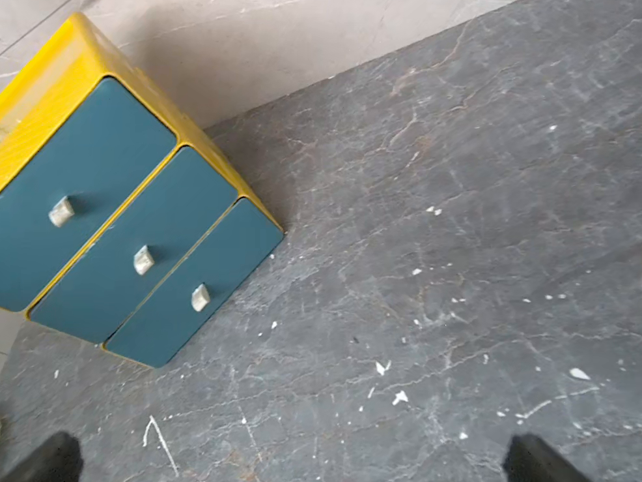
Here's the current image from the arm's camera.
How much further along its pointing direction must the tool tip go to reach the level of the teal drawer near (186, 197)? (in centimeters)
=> about 26.2 centimeters
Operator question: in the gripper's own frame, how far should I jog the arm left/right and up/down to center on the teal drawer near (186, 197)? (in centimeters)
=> left 9.7 centimeters, down 7.0 centimeters
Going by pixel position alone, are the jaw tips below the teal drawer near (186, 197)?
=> yes
